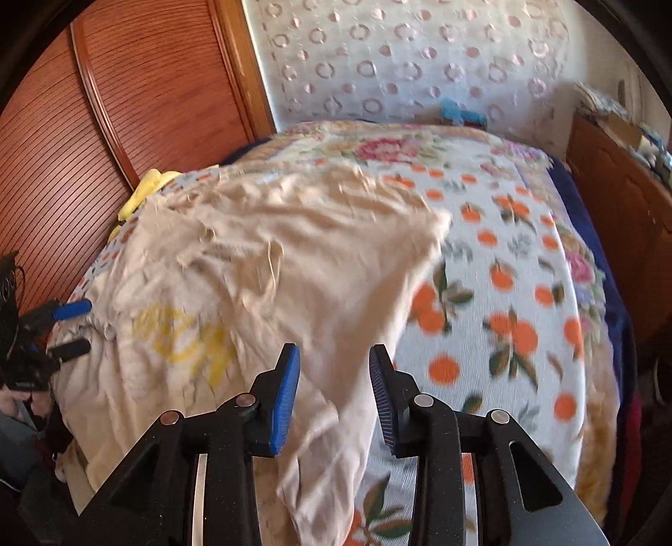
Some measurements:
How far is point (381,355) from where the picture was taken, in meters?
about 0.107 meters
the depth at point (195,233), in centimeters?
about 27.4 centimeters
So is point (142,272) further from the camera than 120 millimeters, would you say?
yes
